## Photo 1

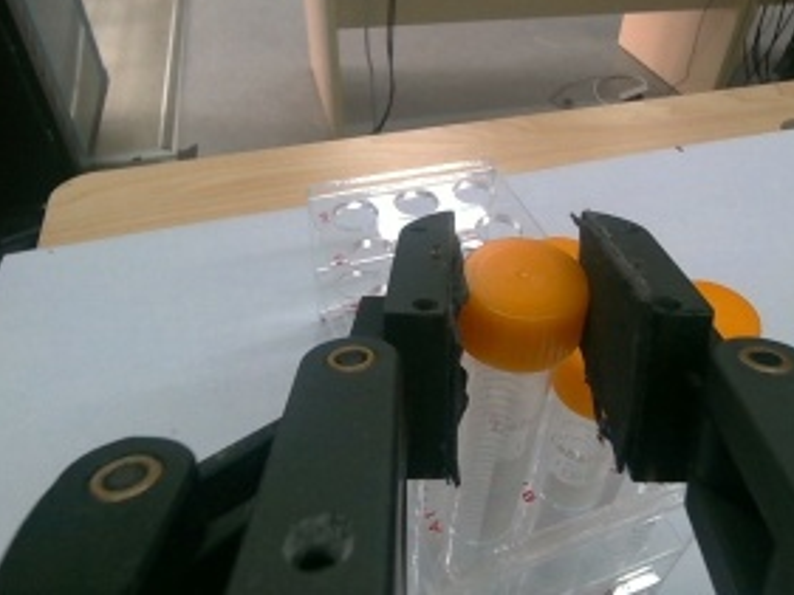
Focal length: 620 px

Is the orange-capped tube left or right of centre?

right

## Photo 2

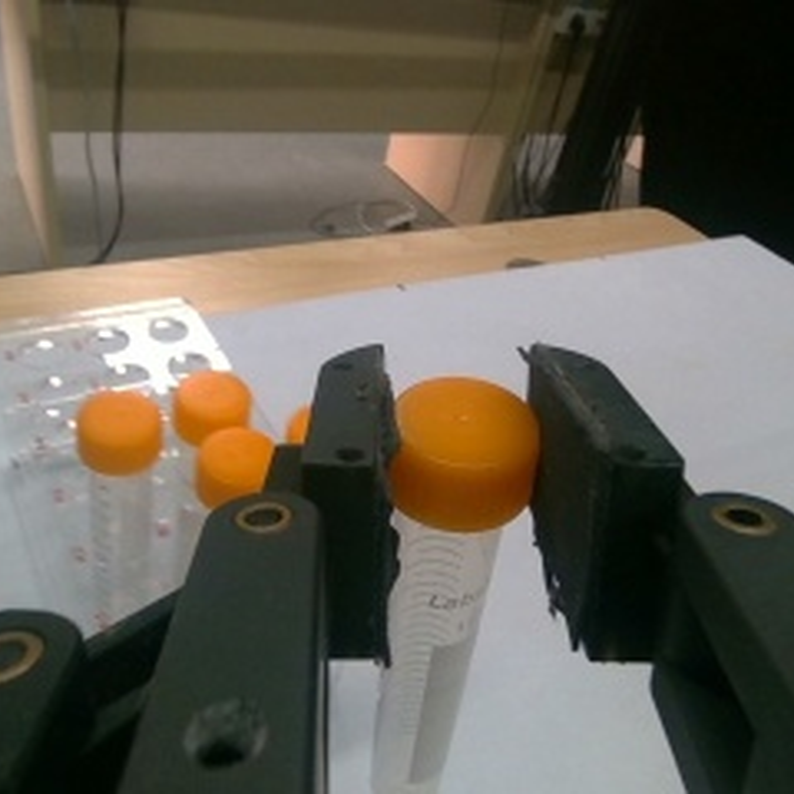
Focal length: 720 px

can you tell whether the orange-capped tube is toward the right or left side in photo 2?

left

